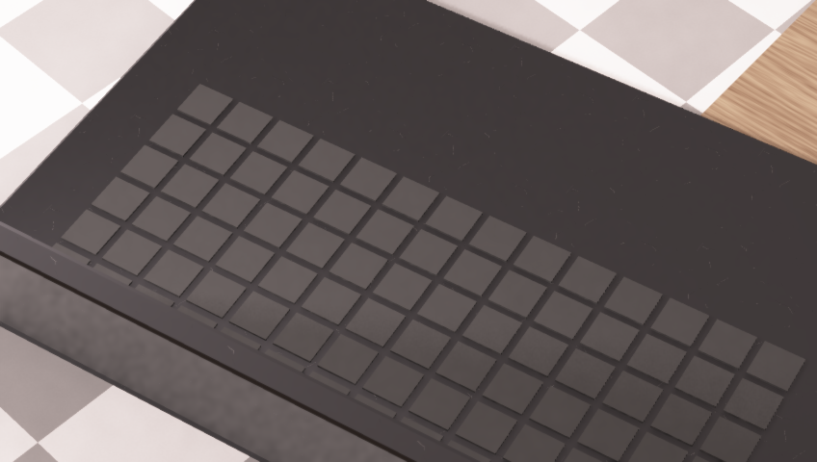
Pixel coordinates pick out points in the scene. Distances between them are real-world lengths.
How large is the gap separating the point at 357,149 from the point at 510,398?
0.428 feet

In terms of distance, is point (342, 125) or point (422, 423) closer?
point (422, 423)

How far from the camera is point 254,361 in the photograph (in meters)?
0.51

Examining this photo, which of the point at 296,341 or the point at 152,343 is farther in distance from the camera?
the point at 296,341

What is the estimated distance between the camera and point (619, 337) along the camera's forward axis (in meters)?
0.73

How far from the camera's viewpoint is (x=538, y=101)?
2.655 ft

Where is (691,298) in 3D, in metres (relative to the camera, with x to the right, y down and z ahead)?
(0.104, 0.025, 0.747)

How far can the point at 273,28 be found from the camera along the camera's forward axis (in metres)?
0.83

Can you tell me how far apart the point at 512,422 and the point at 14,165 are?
234mm

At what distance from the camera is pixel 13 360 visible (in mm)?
747

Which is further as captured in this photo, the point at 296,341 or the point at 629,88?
the point at 629,88

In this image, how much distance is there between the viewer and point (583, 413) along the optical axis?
71.4 centimetres

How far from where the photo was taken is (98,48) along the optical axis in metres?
0.85

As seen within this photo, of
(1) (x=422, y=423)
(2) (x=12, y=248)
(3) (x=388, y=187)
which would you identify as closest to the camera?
(2) (x=12, y=248)

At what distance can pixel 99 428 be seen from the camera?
0.73m

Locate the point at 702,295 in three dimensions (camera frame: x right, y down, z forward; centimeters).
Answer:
(10.8, 2.4, 74.8)

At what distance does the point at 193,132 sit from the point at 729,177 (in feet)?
0.69

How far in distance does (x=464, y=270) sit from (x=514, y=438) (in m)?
0.07

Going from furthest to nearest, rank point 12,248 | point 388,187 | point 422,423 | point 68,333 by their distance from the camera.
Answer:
point 388,187
point 422,423
point 68,333
point 12,248

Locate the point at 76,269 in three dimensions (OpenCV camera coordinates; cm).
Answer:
(-8.6, 1.0, 52.4)

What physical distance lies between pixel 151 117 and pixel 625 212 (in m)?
0.19

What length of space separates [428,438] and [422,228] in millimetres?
282

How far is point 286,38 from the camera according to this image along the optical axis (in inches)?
32.71
